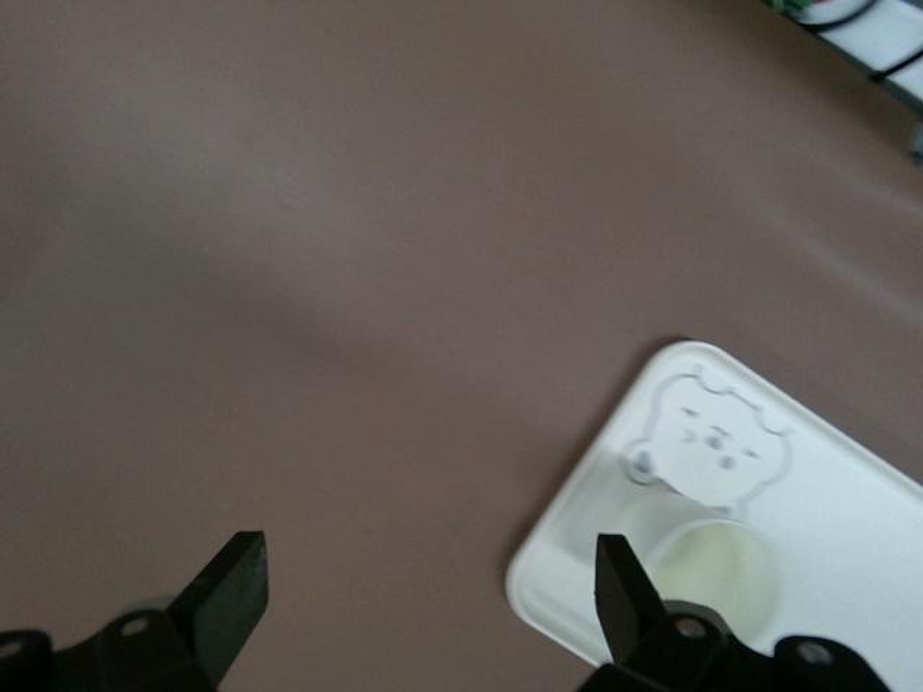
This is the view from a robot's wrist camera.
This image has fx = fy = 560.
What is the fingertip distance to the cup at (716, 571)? around 27.1 cm
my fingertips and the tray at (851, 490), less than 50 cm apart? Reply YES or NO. YES
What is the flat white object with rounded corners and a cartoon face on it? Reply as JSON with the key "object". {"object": "tray"}
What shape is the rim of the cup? Round
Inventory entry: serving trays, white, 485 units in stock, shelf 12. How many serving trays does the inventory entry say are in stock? 485 units
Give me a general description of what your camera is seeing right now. I'm looking down at a smooth brown surface, with my two black gripper fingers at the bottom of the view. A white tray with a cartoon animal face on it sits at the lower right, with a whitish cup on it. In the top right corner there is part of a pale object with dark cables.
